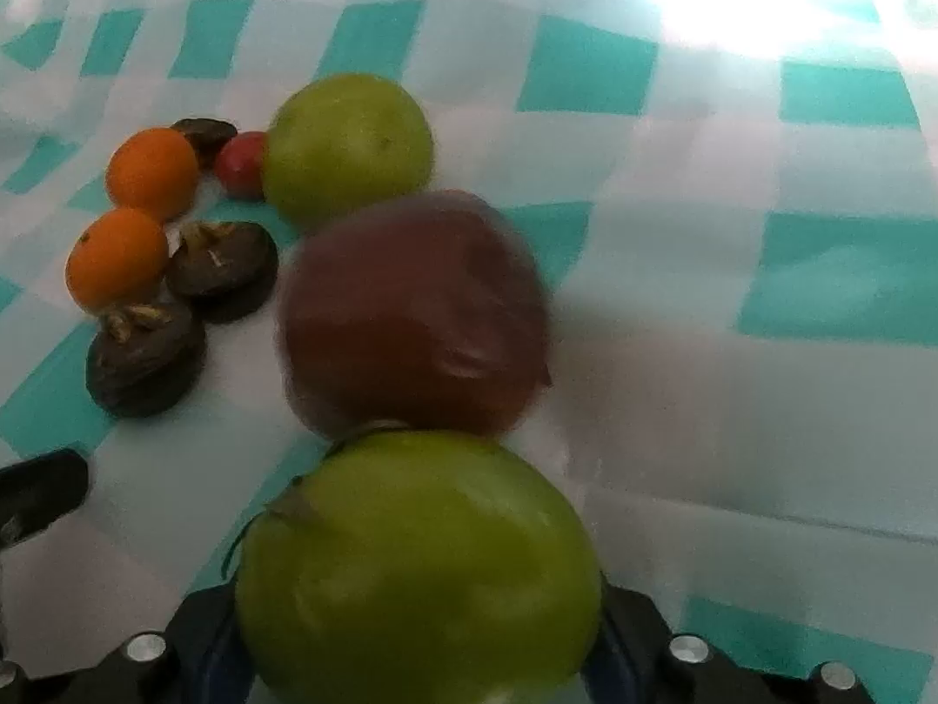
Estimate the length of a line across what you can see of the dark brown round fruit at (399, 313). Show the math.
Physical size: about 5.2 cm
Edges: (280, 314), (547, 312)
Size in pixels = sqrt((547 - 280)^2 + (314 - 312)^2) = 267 px
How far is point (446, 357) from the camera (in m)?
0.092
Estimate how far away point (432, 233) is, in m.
0.098
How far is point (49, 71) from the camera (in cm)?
27.8
